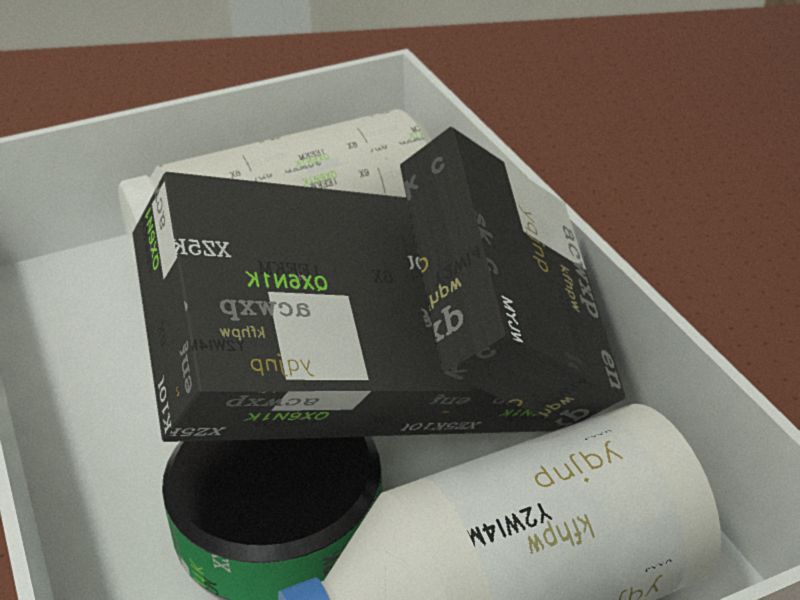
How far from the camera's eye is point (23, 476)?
452mm

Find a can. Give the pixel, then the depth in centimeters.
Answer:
(267, 509), 40.1 centimeters

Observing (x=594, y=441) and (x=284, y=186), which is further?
(x=284, y=186)

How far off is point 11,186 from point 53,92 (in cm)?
20.4

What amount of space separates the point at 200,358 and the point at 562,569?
5.43 inches

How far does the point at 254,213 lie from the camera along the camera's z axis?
40.2 centimetres

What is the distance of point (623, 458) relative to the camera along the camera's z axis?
372mm

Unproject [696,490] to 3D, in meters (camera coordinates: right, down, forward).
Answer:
(0.102, 0.066, 0.371)

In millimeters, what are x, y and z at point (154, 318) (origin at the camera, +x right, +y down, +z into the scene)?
(-90, 7, 393)

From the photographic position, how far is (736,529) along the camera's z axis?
0.422m

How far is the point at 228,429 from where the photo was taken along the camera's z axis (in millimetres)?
386

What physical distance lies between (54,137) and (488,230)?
0.897 ft

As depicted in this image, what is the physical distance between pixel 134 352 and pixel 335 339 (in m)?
0.170

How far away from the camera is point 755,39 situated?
2.559ft

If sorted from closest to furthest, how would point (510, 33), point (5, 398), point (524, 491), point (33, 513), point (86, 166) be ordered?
1. point (524, 491)
2. point (33, 513)
3. point (5, 398)
4. point (86, 166)
5. point (510, 33)

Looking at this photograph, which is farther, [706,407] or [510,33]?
[510,33]

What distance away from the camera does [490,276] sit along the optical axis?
36.4cm

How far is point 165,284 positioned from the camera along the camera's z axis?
15.14 inches
